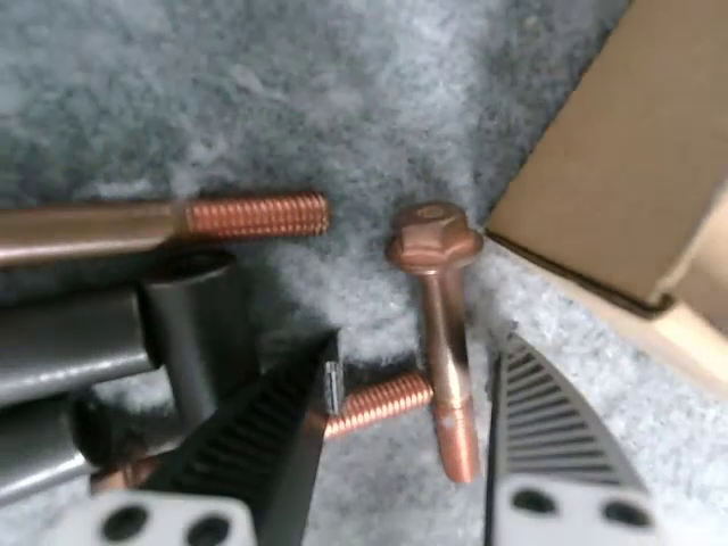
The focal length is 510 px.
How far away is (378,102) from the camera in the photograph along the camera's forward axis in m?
0.103

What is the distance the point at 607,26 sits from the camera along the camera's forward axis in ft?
0.367

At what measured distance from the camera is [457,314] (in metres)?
0.110

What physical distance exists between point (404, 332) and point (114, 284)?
0.202 ft

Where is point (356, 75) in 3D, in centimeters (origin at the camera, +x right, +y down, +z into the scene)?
(-0.1, -3.9, 10.1)

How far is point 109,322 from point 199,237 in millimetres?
21

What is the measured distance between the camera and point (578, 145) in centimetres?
10.3

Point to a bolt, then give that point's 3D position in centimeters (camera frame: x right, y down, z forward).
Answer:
[443,330], at (1.7, 1.2, 11.0)

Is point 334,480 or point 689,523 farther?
point 689,523

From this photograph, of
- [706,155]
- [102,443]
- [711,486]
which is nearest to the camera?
[706,155]

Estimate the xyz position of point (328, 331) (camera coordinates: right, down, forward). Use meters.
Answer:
(-0.008, 0.013, 0.114)

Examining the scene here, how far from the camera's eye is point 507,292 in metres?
0.124

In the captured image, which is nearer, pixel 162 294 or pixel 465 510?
pixel 162 294

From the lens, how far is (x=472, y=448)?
0.123 metres

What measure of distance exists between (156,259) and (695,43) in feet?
0.341

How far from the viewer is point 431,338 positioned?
11.2 centimetres

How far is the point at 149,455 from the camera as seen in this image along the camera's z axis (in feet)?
0.355

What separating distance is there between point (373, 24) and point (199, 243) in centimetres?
5.4
